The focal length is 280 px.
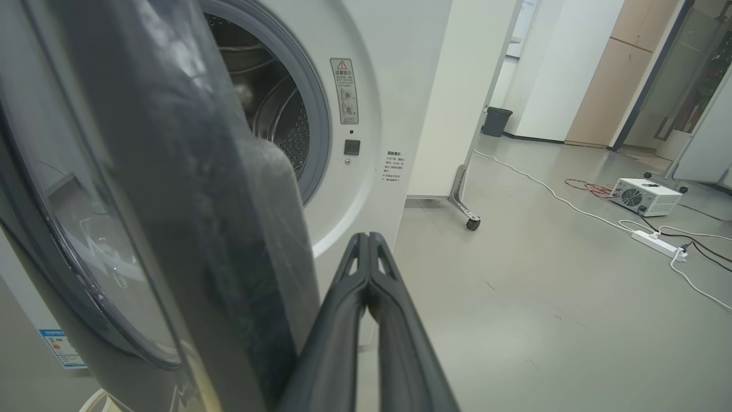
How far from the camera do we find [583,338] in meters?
0.757

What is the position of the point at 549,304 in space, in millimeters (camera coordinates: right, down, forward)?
(576, 329, 861)

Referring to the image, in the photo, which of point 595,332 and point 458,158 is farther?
point 458,158

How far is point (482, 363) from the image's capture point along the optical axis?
65.4cm

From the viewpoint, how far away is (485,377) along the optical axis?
621 millimetres

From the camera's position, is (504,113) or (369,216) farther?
(504,113)

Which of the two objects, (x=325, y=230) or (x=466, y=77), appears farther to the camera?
(x=466, y=77)

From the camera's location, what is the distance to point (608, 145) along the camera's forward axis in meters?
3.576

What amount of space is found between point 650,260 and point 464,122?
103.8cm

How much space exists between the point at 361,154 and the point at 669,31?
4.601 m

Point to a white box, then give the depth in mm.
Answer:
[644, 197], 1671 mm

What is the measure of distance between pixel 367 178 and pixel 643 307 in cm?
111.3

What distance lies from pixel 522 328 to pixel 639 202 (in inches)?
63.67

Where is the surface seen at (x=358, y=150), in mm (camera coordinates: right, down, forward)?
(-8, -69, 403)

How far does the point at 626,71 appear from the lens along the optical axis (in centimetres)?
308.5

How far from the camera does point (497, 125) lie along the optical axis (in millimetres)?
3356

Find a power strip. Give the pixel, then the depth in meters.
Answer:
[657,244], 1.299 meters

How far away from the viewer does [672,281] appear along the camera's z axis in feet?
3.487

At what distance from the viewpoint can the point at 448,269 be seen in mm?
945
